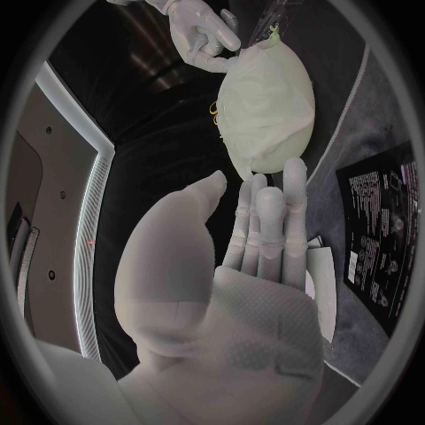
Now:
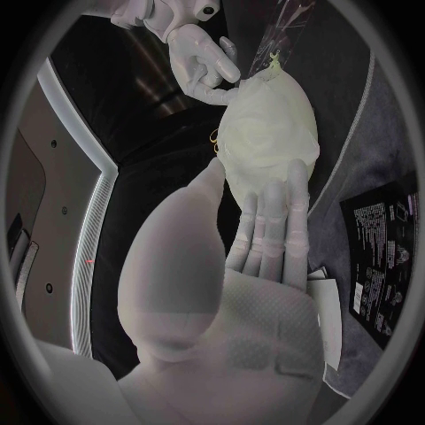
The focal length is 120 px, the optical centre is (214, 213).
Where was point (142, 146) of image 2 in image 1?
[138, 122]
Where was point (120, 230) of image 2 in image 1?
[120, 208]
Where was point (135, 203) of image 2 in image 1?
[134, 180]
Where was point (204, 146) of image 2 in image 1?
[204, 120]
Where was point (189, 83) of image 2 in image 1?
[190, 52]
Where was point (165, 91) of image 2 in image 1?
[161, 65]
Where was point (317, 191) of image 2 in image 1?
[314, 162]
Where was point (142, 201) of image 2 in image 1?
[140, 177]
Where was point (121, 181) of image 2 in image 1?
[119, 160]
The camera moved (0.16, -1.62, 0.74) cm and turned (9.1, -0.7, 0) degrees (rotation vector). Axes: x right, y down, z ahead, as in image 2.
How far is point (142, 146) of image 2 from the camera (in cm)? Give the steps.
Same point in image 1: (138, 122)
Lens distortion: too large to triangulate
Depth by eye ≈ 110.5 cm
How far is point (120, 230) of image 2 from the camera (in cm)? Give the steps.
Same point in image 1: (120, 208)
Lens distortion: too large to triangulate
Depth by eye ≈ 88.1 cm
